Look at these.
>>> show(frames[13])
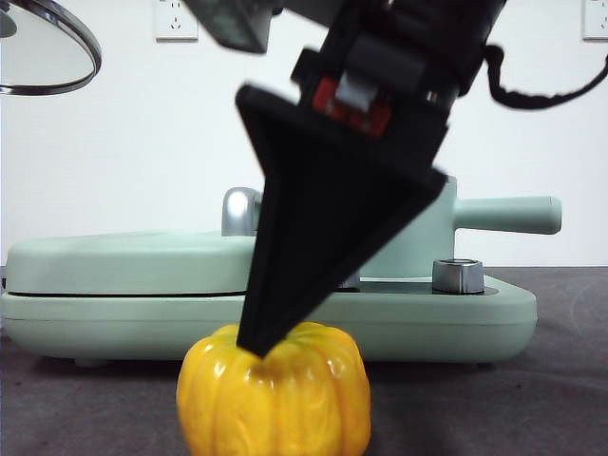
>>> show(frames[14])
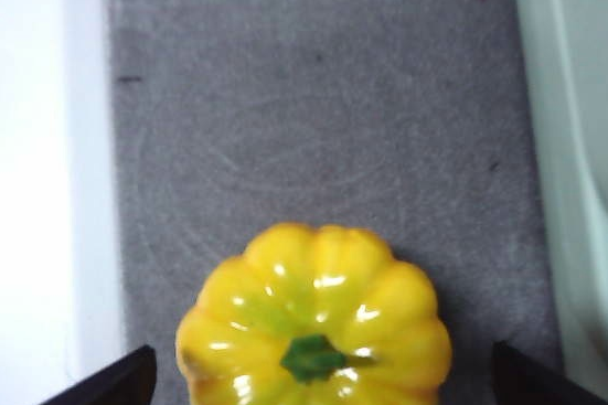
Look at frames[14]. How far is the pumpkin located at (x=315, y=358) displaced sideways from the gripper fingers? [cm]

Left: 0.3 cm

